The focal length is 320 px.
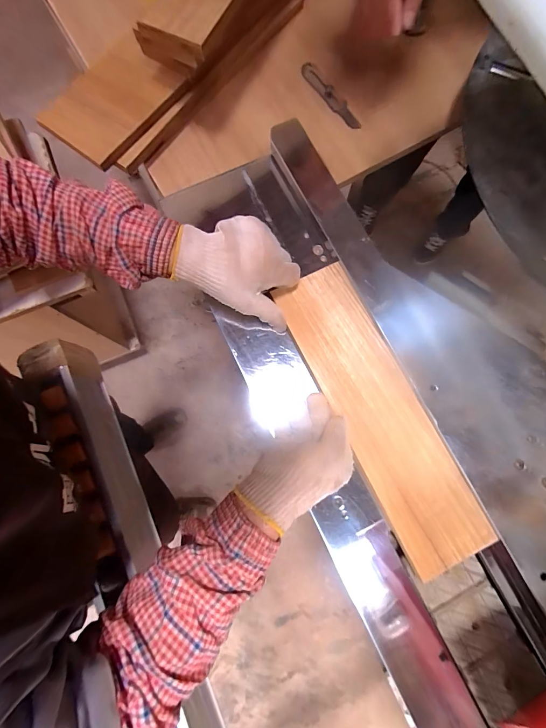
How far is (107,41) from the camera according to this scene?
0.583 metres

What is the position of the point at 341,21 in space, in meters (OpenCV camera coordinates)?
(0.124, -0.621, 0.574)

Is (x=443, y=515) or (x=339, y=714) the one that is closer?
(x=443, y=515)

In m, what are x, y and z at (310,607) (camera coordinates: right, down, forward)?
(0.134, 0.857, 1.117)

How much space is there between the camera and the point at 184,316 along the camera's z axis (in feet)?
4.369

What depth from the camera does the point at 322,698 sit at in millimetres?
1038

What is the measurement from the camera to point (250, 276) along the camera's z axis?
0.353 m

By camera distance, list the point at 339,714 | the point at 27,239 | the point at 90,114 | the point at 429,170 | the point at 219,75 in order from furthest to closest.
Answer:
1. the point at 429,170
2. the point at 339,714
3. the point at 219,75
4. the point at 90,114
5. the point at 27,239

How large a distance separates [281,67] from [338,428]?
0.670 meters

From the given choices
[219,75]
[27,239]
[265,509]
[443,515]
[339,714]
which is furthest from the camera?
[339,714]

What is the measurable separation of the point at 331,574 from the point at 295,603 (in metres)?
0.167

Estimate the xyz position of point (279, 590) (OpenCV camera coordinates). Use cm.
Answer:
(2.4, 80.8, 113.0)

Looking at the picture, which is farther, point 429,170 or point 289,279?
point 429,170

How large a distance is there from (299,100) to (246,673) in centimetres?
160.1

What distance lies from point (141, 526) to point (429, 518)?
0.368 meters

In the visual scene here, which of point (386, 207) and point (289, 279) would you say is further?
point (386, 207)

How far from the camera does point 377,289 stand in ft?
1.321

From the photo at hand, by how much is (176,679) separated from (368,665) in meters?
1.185

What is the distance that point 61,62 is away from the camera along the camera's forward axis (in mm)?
1336

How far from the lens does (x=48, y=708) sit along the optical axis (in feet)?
0.652

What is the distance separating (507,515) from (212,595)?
0.328 meters

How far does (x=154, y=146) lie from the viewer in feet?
1.704

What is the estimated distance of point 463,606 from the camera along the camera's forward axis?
358 millimetres
